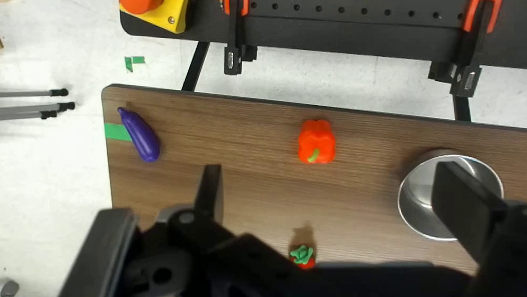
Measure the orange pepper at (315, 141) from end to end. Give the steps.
True size ≈ 4.4 cm
Opposite edges: (298, 141), (335, 141)
Apparent size = 335 - 298 = 37 px
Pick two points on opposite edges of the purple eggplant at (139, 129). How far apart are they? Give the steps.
True size ≈ 7.8 cm
Opposite edges: (130, 110), (155, 160)
Apparent size = √((155 - 130)² + (160 - 110)²) = 56 px
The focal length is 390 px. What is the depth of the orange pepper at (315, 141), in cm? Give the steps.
Depth = focal length × true size / apparent size = 390 × 4.4 / 37 = 46.4 cm
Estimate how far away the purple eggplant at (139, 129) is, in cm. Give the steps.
Depth = focal length × true size / apparent size = 390 × 7.8 / 56 = 54.3 cm
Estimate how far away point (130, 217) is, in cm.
11.3
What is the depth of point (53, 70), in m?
1.380
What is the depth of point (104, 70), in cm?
134.2
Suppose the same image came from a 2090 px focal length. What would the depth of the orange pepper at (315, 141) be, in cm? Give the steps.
Depth = focal length × true size / apparent size = 2090 × 4.4 / 37 = 248.5 cm
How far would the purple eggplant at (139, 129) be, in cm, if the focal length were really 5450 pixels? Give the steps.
Depth = focal length × true size / apparent size = 5450 × 7.8 / 56 = 759.1 cm
